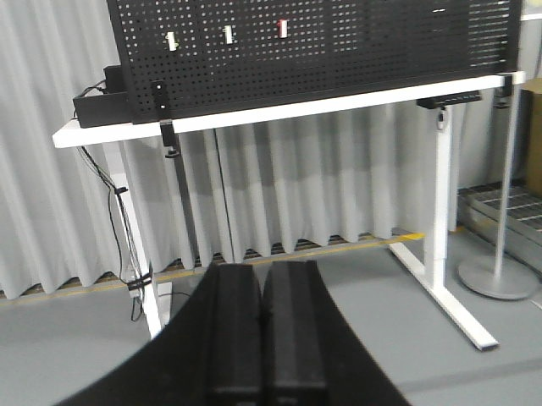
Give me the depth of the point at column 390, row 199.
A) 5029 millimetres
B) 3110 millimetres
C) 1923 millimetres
C) 1923 millimetres

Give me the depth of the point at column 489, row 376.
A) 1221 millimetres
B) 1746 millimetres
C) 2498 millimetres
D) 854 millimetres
A) 1221 millimetres

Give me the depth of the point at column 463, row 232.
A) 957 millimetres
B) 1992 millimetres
B) 1992 millimetres

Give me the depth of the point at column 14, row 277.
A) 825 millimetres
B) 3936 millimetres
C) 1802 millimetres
C) 1802 millimetres

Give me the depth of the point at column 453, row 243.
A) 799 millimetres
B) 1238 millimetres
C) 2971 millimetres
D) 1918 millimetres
D) 1918 millimetres

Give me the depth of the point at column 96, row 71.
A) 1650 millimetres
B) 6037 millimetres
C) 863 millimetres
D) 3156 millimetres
A) 1650 millimetres

